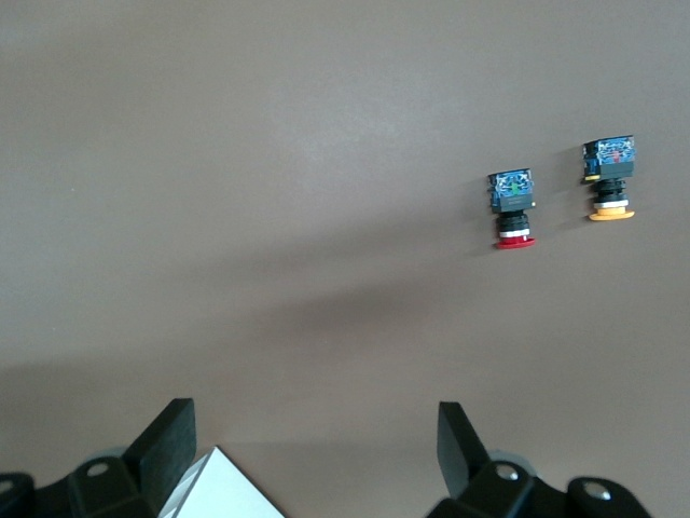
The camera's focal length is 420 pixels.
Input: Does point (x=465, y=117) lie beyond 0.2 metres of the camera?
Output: Yes
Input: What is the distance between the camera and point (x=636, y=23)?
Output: About 40.3 centimetres.
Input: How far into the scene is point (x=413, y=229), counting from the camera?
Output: 44.9 centimetres or so.
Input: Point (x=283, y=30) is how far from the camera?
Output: Roughly 41.5 centimetres from the viewpoint.
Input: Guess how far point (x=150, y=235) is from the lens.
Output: Estimated at 46.0 centimetres.
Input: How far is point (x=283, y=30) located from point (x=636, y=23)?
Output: I get 34.6 centimetres.
